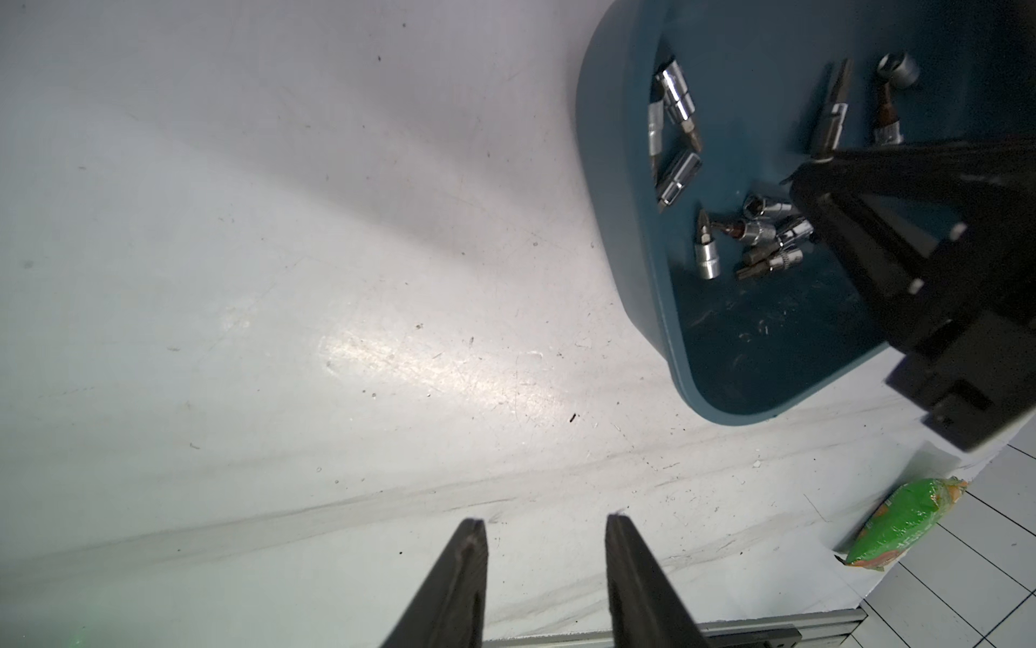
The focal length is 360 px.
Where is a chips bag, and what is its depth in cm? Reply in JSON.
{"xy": [915, 507], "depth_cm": 41.4}
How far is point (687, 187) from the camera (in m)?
0.166
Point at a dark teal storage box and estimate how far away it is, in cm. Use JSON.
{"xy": [753, 343], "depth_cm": 18.5}
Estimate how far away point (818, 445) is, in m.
0.328
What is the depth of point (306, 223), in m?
0.130
